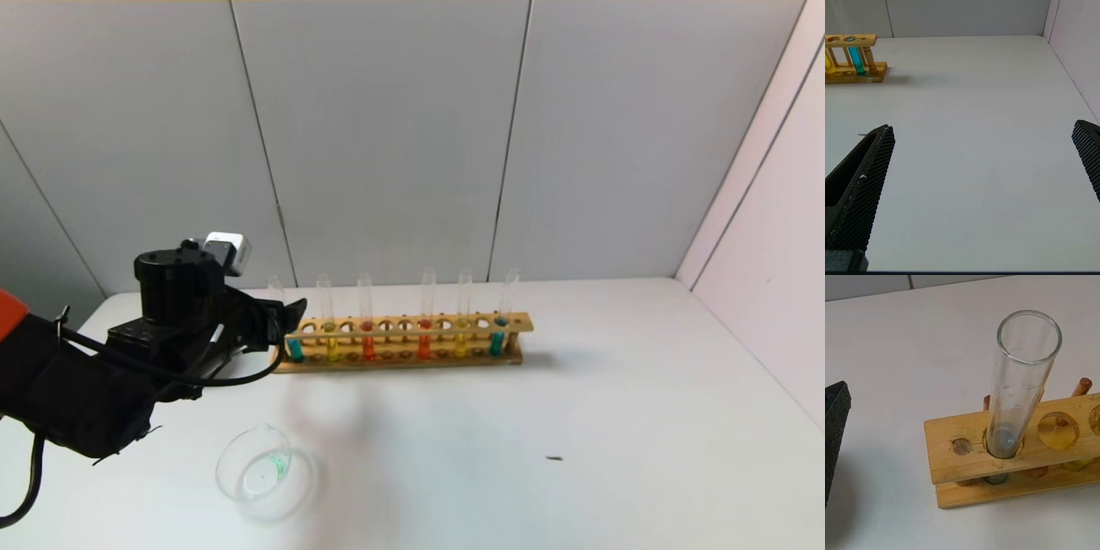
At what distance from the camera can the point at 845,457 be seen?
287 millimetres

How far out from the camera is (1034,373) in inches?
4.20

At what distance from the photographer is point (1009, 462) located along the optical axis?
0.192 m

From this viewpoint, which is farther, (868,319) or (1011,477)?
(868,319)

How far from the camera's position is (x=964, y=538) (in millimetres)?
259

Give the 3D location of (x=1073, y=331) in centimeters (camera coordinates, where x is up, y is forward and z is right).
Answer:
(7.6, 33.5, 10.5)

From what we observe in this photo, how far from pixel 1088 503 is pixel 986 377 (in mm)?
132

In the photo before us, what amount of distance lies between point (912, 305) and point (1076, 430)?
0.225m

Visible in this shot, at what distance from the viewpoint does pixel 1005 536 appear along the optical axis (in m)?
0.259

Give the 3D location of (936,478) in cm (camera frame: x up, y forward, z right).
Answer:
(-3.5, 18.8, -1.4)

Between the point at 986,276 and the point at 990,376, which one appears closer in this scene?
the point at 990,376

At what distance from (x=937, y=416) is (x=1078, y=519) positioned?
136 mm

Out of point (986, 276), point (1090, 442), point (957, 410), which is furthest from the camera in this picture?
point (986, 276)

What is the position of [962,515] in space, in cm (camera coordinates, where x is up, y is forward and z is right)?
(-7.6, 26.5, 0.0)

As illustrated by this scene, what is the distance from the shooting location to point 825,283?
1.104 ft

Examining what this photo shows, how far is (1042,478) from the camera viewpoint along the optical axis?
0.869 ft

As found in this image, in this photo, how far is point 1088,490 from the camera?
27.2 cm

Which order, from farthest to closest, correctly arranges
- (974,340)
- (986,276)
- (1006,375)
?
(986,276) > (974,340) > (1006,375)

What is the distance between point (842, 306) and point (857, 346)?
5.4 cm

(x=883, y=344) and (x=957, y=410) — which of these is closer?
(x=957, y=410)

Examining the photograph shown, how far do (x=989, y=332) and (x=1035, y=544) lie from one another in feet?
0.626

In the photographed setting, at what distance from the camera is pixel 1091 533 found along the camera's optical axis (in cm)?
25.8

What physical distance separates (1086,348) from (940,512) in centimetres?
19.6
